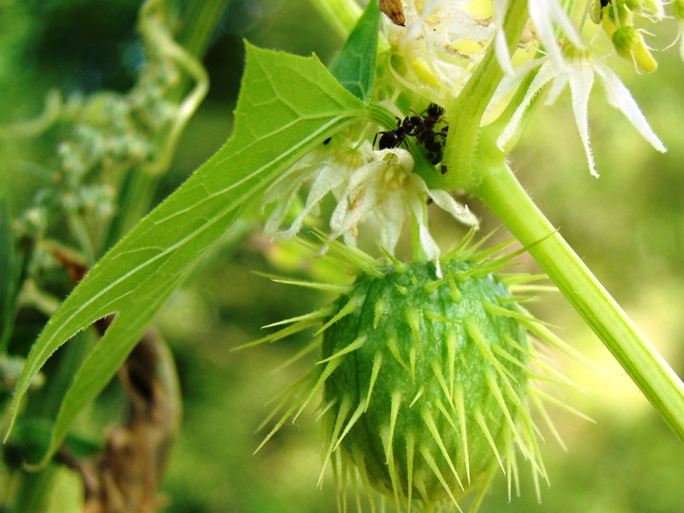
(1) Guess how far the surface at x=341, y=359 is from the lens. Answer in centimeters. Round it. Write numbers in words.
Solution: Eleven centimetres.
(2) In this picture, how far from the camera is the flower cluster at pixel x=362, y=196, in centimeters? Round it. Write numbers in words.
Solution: Ten centimetres.
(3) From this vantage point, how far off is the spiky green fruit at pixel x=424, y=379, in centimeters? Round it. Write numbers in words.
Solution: Eleven centimetres.
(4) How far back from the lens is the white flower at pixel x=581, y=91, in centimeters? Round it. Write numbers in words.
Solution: Ten centimetres.
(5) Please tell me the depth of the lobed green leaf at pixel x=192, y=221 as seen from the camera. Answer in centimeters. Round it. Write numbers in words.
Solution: Nine centimetres.
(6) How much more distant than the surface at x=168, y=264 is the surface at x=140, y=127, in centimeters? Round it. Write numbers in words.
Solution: Six centimetres.
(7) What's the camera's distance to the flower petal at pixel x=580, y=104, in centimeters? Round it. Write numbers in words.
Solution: Ten centimetres.
